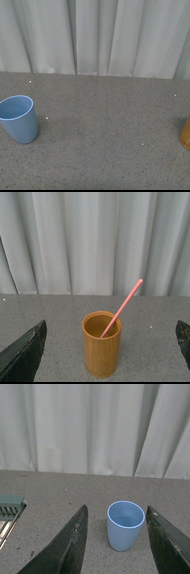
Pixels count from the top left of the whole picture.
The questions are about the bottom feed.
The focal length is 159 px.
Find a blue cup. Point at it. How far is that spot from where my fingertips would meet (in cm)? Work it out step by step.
Where the fingertips would meet: pixel (116, 510), depth ≈ 10.2 cm
Blue cup: pixel (124, 530), depth ≈ 30.9 cm
Ahead = object depth - fingertip depth = 30.9 - 10.2 = 20.7 cm
Right of the fingertips ≈ 3.7 cm
Down from the fingertips ≈ 7.8 cm
Distance = √(ahead² + right² + down²) = √(20.7² + 3.7² + 7.8²) = 22.4 cm
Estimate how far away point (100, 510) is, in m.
0.489
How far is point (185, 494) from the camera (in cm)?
58.5
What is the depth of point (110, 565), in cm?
34.8
